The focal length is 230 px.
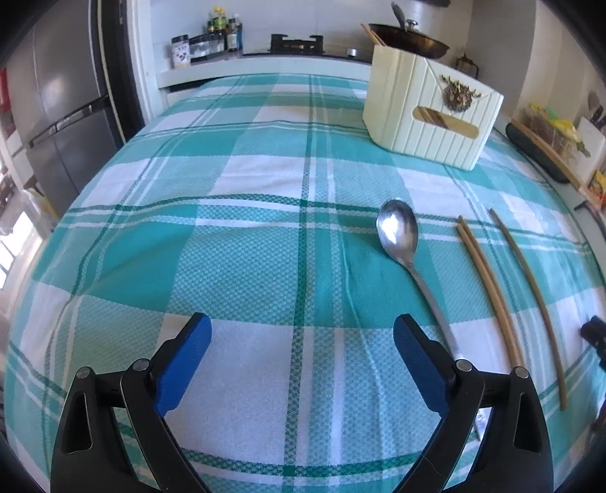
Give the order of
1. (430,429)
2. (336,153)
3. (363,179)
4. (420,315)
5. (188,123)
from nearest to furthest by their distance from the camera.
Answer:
1. (430,429)
2. (420,315)
3. (363,179)
4. (336,153)
5. (188,123)

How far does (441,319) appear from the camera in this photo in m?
0.12

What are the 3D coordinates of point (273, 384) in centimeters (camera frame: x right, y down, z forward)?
(-1.3, 6.5, 10.0)

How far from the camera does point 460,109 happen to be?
0.18 metres

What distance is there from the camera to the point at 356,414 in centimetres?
9.2

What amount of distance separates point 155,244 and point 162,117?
0.32 m

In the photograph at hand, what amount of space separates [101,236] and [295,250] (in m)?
0.17

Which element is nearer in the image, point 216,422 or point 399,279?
point 216,422

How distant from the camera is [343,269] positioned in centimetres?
14.3

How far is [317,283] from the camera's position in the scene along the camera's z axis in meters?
0.14

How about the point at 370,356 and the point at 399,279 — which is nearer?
the point at 370,356

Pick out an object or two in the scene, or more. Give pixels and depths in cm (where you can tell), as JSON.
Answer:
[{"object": "fridge", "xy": [57, 114]}, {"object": "metal spoon", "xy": [398, 231], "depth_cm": 14.5}, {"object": "cream utensil box", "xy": [432, 114], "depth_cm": 19.6}]

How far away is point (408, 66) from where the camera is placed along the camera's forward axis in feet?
0.53

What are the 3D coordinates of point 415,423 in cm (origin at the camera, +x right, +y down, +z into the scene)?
(5.9, 8.9, 8.6)

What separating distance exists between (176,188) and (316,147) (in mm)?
148

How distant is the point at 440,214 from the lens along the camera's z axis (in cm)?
18.2

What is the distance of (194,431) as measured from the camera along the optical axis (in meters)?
0.08

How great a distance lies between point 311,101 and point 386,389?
16.08 inches
